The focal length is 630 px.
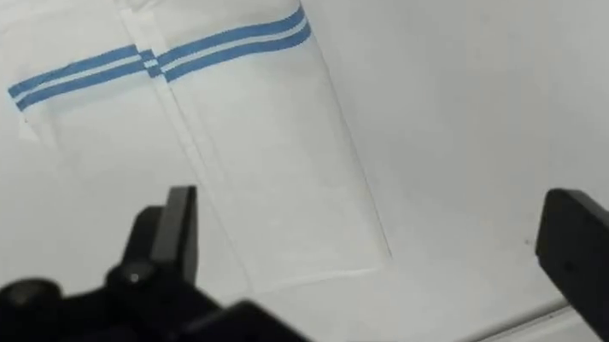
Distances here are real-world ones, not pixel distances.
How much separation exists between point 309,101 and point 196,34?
0.354 feet

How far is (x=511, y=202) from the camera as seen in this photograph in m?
0.568

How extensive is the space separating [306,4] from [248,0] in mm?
45

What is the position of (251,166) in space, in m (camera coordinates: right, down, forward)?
(-0.048, -0.004, 0.562)

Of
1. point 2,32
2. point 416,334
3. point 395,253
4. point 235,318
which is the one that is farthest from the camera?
point 416,334

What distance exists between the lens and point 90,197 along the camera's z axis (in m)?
0.591

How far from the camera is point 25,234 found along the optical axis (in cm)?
62.5

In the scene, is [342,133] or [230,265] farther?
[230,265]

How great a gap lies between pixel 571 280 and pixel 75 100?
0.469m

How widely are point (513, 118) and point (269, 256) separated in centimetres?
25.8

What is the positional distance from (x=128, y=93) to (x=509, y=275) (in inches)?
15.30

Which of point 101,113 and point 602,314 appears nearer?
point 602,314

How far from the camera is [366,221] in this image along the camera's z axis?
58.6 cm

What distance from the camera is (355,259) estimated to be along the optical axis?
0.613m

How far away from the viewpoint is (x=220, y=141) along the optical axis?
1.797ft

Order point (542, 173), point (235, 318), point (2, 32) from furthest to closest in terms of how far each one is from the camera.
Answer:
point (542, 173)
point (2, 32)
point (235, 318)

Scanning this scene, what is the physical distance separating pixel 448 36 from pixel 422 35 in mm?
20

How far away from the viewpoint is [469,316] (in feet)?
2.118

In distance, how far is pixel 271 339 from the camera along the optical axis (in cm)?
9.2

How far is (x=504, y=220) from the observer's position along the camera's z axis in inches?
22.78

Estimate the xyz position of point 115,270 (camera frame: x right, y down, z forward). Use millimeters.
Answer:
(-35, 19, 114)

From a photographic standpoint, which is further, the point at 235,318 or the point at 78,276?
the point at 78,276

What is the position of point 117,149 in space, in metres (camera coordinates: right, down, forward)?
(-0.171, -0.019, 0.559)
